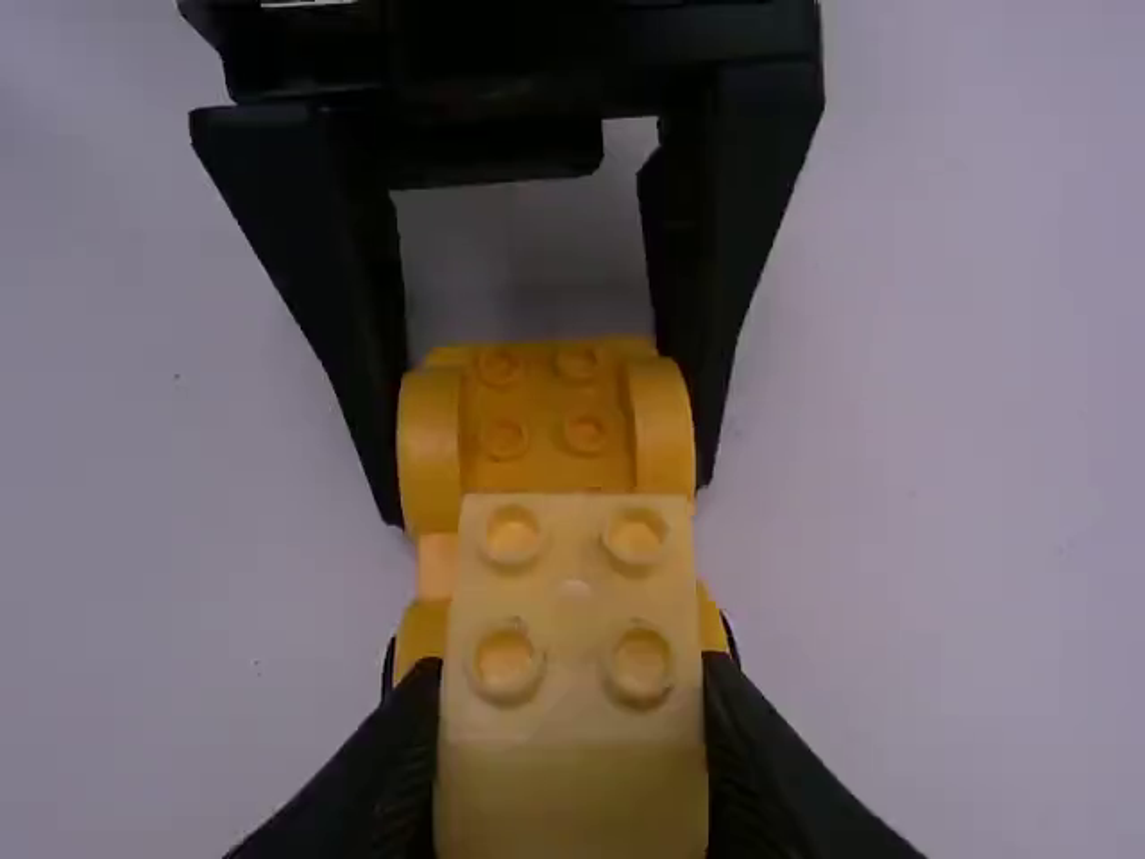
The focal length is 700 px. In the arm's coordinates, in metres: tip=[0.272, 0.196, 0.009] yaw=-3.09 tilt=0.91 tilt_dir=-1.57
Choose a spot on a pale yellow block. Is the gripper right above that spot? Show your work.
Pale yellow block: at (573, 593)
Going straight down, the gripper lands at: (579, 695)
Error right in the image ~ -0.001 m
Error up in the image ~ 0.013 m
Image right, in the arm's axes = (cos(yaw), sin(yaw)) = (cos(-3.09), sin(-3.09)) = (-0.999, -0.052)
Image up, in the arm's axes = (-sin(yaw), cos(yaw)) = (0.052, -0.999)
Move = error right * image right + error up * image up = -0.001 * (-0.999, -0.052) + 0.013 * (0.052, -0.999) = (0.002, -0.013) m
Goal = tip + move = (0.272, 0.196) + (0.002, -0.013) = (0.274, 0.183) m
Distance to move = sqrt(0.002**2 + (-0.013)**2) = 0.013 m
Lined up (within 0.02 m)? 0.013 < 0.02, so yes
